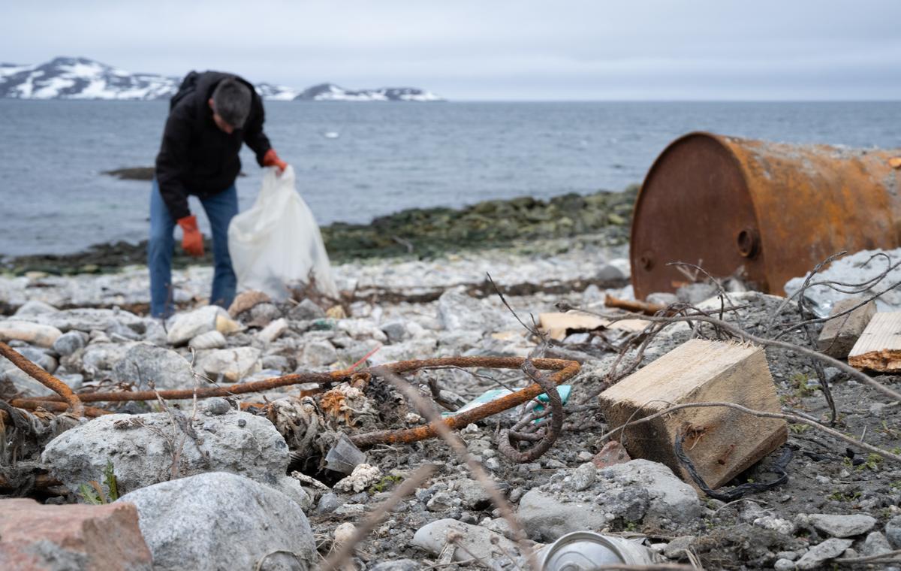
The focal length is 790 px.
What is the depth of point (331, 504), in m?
2.10
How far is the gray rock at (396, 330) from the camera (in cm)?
506.2
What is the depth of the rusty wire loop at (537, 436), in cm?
216.6
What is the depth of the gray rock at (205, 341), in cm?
453.5
